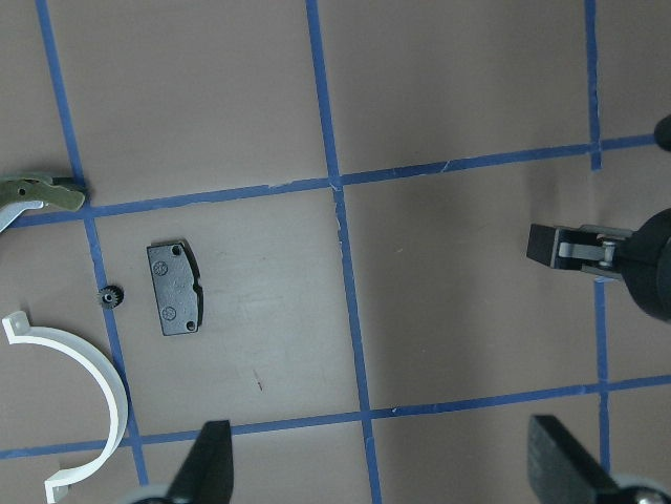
Determine whether point (614, 194) is positioned at a distance of less than 40 in from the camera. Write 1 for yes and 0 for no.

1

What's the distance from my viewpoint to point (85, 127), in inches? Roughly is fine.

18 in

Out of point (467, 39) and point (411, 436), which is closer in?

point (467, 39)

Find the distance between point (614, 194) and point (18, 436). [inches] Roughly is fine.

25 in

Can you estimate how far point (467, 39) is from point (85, 127), in inches? Roughly is fine.

14 in

What's the distance between point (167, 192) and point (331, 200), in inches? Roughly is fine.

6 in

Is the separation between point (18, 436) and the camera under 30 in? Write 1 for yes and 0 for no.

1

what depth is point (167, 192) at
[inches] Roughly is fine.

18 in

